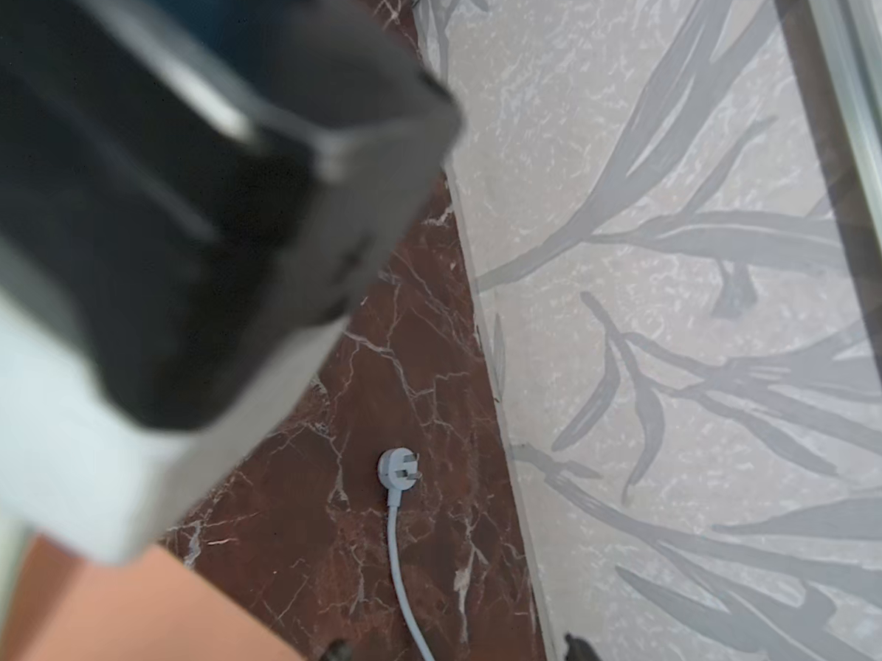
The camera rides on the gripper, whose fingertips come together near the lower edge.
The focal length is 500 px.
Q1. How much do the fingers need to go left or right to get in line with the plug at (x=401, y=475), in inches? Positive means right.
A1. -2.1

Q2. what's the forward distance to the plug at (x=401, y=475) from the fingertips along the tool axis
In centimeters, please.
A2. 30.7

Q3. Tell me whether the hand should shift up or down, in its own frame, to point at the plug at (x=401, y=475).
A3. down

